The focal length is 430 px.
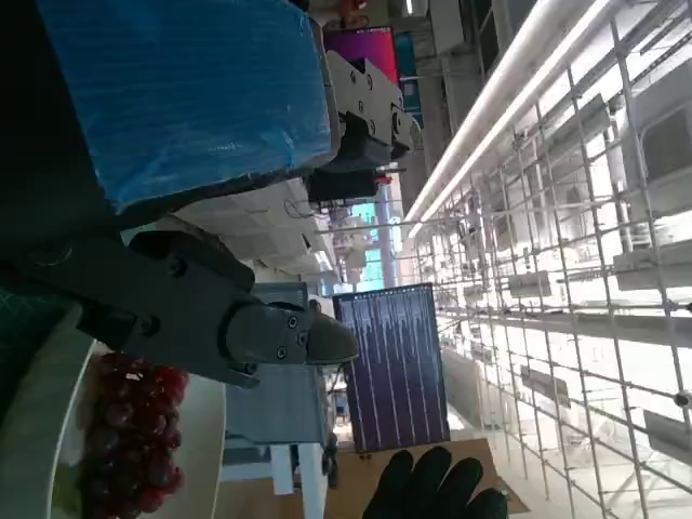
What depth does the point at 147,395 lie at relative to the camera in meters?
0.306

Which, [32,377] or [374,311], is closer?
[32,377]

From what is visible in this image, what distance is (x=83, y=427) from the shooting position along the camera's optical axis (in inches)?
11.12

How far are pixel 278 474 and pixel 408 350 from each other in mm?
574

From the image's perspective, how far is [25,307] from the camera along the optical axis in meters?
0.250

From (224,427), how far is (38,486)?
0.854 ft

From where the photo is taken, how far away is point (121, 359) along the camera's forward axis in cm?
30.5

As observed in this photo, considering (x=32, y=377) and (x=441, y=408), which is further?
(x=441, y=408)

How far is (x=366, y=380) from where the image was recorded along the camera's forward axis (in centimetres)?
147.3

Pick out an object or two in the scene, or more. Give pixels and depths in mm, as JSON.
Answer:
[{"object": "plate", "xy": [32, 434], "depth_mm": 203}, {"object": "grapes", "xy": [131, 434], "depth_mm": 291}]

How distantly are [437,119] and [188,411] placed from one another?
4.341 metres

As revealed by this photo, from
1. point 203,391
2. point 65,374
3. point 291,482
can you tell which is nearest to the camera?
point 65,374

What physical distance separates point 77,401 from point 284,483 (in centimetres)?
100.7

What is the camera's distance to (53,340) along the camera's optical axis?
251 millimetres

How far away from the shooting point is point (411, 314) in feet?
4.717

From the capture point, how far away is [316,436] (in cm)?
103.9

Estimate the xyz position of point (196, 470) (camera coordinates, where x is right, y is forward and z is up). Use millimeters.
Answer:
(-140, 398, -198)

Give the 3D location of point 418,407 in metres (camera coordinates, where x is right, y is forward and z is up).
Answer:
(0.257, 1.464, -0.501)
